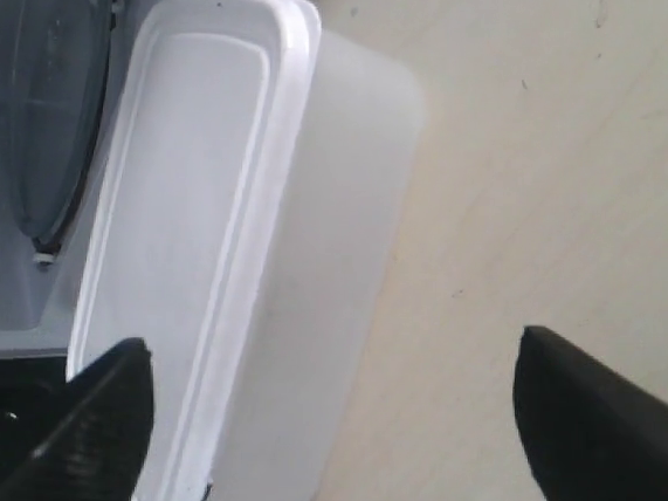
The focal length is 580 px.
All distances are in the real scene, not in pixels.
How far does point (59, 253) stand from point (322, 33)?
0.851ft

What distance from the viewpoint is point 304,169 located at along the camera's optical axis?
16.2 centimetres

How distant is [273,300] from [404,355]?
0.052 m

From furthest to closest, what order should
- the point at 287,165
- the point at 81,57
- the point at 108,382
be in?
the point at 81,57, the point at 287,165, the point at 108,382

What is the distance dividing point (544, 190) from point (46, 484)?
13.5 centimetres

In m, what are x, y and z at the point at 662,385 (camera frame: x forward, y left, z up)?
(0.134, -0.074, -0.030)

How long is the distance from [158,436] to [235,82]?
11.8cm

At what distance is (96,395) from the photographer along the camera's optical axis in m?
0.095

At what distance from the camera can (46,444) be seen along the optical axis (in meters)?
0.081

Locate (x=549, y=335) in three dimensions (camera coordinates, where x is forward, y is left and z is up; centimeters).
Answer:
(11.4, -4.2, -1.6)

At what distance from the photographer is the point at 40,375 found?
36.5cm

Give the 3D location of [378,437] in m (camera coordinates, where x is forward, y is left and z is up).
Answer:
(0.203, -0.015, -0.064)

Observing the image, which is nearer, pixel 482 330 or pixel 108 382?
pixel 108 382

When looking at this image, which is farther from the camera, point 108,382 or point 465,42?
point 465,42

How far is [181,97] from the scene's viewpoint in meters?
0.207

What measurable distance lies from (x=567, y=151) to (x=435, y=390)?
0.083 metres

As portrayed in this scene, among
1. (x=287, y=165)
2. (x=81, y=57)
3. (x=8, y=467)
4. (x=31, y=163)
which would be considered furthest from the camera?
(x=31, y=163)

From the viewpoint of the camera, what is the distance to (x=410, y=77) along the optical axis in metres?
0.203

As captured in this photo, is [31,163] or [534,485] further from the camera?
[31,163]

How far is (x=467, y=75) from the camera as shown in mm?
185

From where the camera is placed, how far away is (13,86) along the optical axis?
0.474 meters

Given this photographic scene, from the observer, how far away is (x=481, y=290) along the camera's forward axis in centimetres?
17.4

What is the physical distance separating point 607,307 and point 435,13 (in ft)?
0.378
